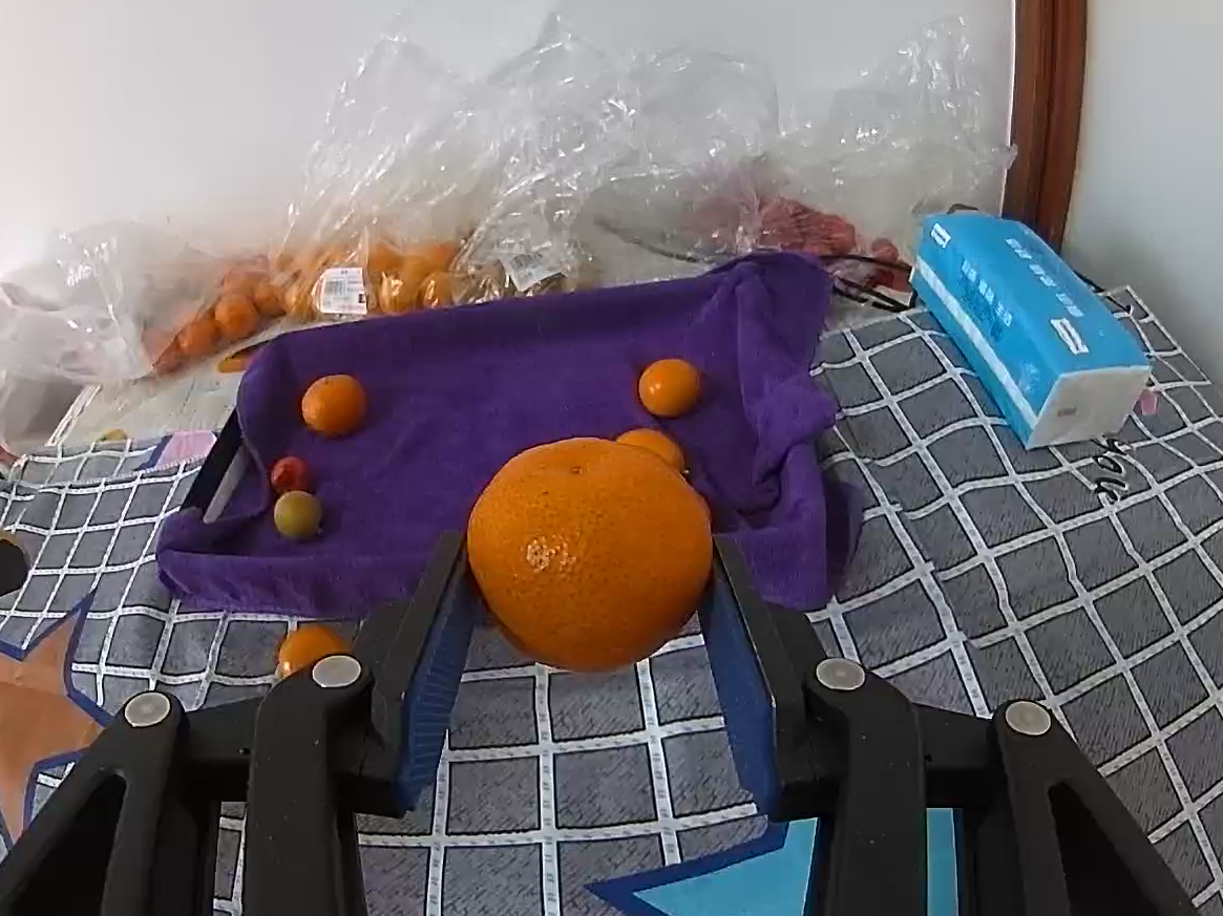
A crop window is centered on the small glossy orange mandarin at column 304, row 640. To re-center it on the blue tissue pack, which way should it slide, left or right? right
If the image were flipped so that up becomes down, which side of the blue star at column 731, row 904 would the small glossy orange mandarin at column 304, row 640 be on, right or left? left
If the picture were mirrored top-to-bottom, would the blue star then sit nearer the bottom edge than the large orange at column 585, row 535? no
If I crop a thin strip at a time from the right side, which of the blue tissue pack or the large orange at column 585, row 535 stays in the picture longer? the large orange
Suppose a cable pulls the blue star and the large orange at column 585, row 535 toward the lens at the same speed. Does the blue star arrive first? no
